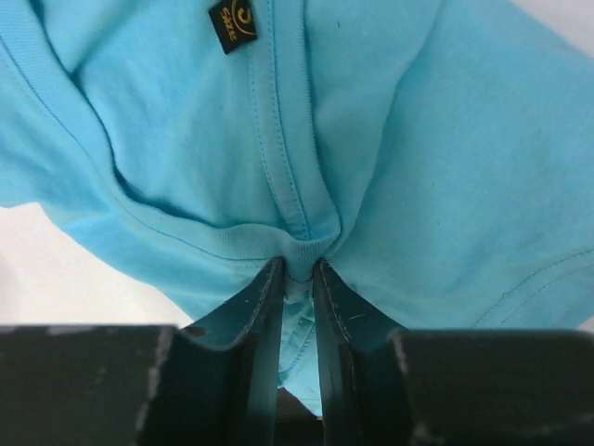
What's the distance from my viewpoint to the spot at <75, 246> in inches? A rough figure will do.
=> about 8 in
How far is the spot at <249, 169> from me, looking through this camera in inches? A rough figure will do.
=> about 6 in
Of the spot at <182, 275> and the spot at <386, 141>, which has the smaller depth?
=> the spot at <386, 141>
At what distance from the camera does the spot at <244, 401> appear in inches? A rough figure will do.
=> about 2 in
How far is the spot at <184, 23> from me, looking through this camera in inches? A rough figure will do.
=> about 5 in
